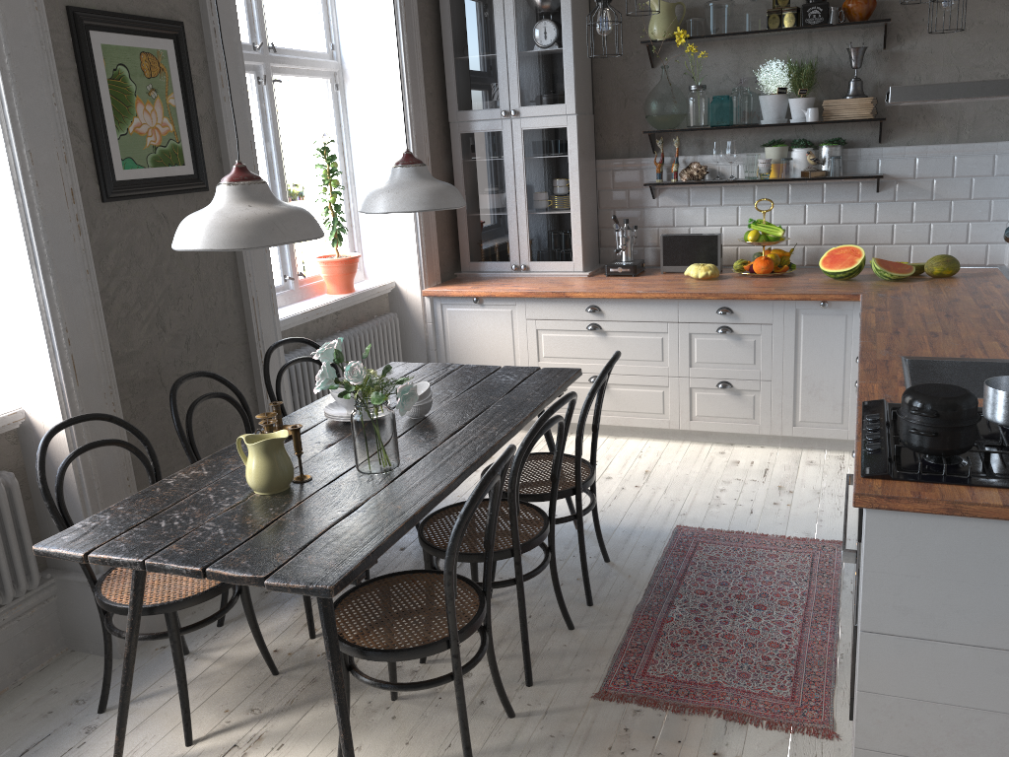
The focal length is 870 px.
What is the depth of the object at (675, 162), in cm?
513.6
